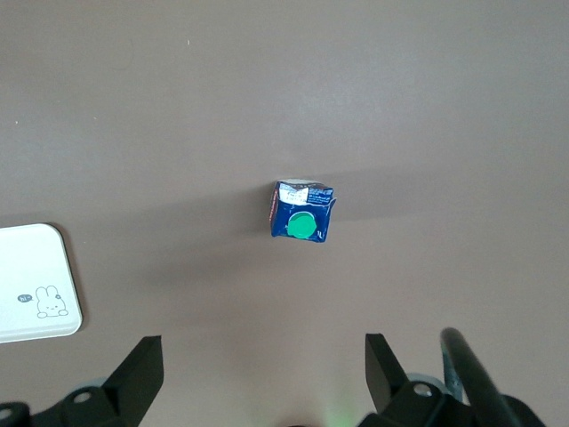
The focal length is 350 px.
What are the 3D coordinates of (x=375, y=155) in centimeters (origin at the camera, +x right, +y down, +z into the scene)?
(15.3, -10.3, 59.2)

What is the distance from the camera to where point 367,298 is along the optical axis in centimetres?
64.5

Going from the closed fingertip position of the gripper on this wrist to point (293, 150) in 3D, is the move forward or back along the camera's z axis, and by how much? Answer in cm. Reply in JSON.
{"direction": "forward", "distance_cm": 42.8}

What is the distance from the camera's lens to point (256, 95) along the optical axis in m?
0.574

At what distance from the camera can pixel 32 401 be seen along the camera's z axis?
0.693 m

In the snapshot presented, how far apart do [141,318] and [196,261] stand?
16.0 centimetres

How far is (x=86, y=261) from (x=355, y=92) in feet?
1.868

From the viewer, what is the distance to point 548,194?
0.603m

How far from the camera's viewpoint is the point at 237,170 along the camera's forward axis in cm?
59.9

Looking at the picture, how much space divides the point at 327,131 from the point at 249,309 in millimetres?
356

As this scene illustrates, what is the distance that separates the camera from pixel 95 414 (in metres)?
0.096

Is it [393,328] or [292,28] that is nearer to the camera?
[292,28]

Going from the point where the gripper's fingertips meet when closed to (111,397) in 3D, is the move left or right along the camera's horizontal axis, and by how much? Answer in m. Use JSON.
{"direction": "left", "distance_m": 0.047}

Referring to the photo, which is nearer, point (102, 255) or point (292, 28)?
point (292, 28)

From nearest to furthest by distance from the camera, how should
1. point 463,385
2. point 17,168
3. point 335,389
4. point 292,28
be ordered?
point 463,385 < point 292,28 < point 17,168 < point 335,389

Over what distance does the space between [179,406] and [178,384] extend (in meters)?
0.052

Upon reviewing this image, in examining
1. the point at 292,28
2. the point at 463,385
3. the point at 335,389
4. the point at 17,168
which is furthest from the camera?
the point at 335,389

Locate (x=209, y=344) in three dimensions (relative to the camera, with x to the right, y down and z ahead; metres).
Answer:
(-0.150, 0.252, 0.667)

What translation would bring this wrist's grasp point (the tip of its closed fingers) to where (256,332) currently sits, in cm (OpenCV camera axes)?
(-4.7, 16.6, 49.7)

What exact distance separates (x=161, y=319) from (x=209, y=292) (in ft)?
0.364

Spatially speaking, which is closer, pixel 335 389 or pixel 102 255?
pixel 102 255

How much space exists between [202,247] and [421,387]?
56.0 centimetres

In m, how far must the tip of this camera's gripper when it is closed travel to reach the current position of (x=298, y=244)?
0.462

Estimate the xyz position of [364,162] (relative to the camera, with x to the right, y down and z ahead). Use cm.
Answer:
(13.5, -9.1, 59.5)

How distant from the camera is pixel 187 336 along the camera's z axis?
663 millimetres

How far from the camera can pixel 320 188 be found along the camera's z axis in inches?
16.31

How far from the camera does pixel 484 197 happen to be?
60.5 cm
